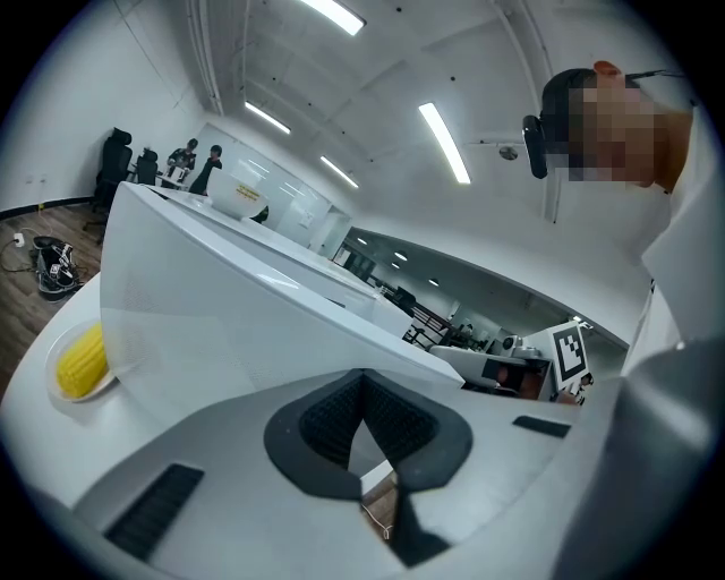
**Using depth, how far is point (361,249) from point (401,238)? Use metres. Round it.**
1.67 metres or so.

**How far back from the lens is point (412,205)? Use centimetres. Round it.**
Looks like 398 centimetres.

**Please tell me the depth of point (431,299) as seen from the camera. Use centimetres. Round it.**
Roughly 511 centimetres from the viewpoint.

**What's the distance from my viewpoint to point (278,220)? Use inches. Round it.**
Maybe 178 inches.

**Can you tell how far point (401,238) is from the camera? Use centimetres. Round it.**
I'd say 406 centimetres.

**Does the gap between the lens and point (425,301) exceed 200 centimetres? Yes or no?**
yes

